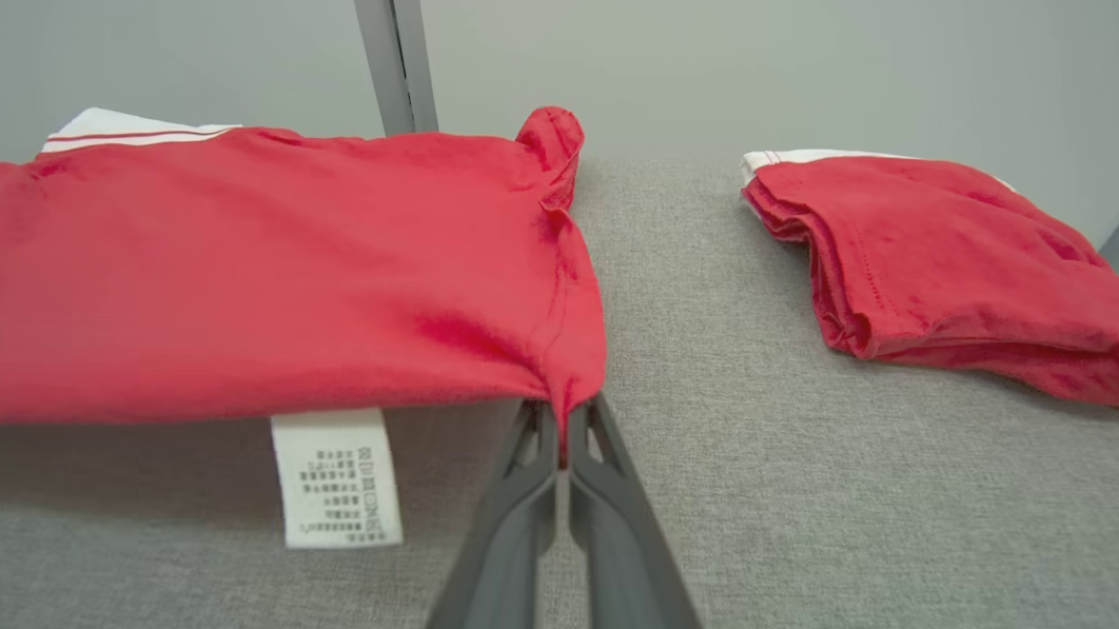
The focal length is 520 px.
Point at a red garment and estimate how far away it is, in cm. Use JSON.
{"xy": [962, 282], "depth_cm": 20.4}
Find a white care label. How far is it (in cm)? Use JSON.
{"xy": [330, 444], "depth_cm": 11.1}
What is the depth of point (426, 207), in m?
0.28
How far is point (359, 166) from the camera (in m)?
0.33
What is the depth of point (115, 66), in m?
0.67
